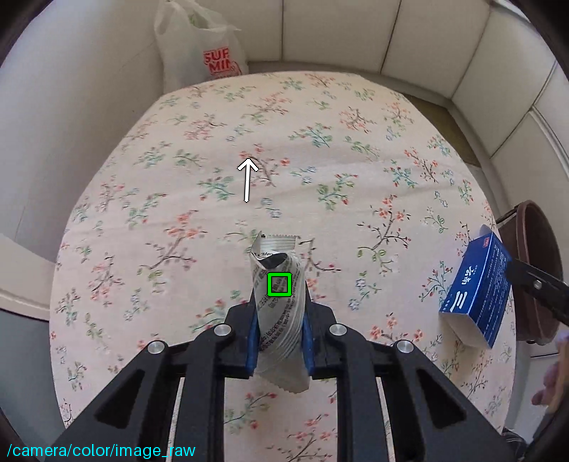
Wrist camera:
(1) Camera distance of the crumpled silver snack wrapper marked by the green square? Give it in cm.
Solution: 7.7
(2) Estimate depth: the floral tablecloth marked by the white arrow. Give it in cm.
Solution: 21.6
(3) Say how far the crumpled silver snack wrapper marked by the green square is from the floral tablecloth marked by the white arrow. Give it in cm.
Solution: 17.1
